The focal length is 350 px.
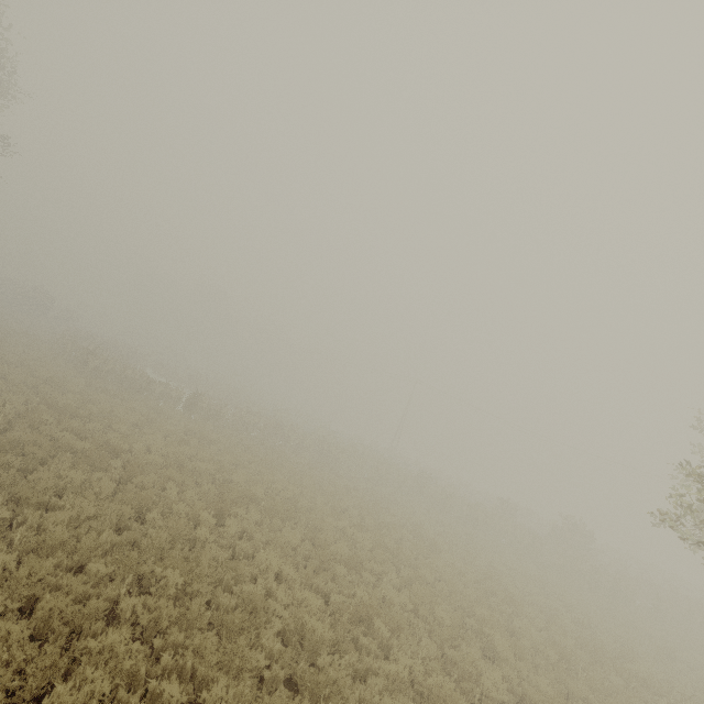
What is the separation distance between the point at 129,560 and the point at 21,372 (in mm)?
15284

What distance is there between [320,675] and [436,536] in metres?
13.9

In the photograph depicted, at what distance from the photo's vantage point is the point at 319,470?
2270cm

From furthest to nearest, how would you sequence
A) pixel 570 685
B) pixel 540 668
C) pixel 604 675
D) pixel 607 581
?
1. pixel 607 581
2. pixel 604 675
3. pixel 540 668
4. pixel 570 685

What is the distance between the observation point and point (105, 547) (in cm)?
737

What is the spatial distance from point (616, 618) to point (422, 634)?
49.0 feet

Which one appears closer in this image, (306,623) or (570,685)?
(306,623)

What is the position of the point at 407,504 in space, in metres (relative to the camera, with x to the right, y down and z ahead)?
(3.85, 10.56, 24.39)

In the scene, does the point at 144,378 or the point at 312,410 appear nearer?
the point at 144,378

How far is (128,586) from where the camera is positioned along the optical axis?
666 cm

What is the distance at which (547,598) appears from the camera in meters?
16.2

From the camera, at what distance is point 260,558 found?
9203 mm

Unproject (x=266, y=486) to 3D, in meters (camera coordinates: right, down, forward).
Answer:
(-3.58, 5.66, 14.78)

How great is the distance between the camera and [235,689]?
17.0 ft

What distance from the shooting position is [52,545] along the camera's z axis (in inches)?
271

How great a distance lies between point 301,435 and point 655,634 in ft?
75.3

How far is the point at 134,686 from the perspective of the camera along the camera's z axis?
5062 millimetres

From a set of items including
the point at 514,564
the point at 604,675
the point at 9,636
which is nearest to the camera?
the point at 9,636

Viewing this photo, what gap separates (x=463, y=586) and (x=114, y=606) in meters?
11.6

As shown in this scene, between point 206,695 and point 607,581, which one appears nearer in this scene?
point 206,695

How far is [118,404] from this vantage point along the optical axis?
61.2 feet

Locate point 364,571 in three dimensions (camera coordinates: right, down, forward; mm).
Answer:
(410, 7116, 11414)
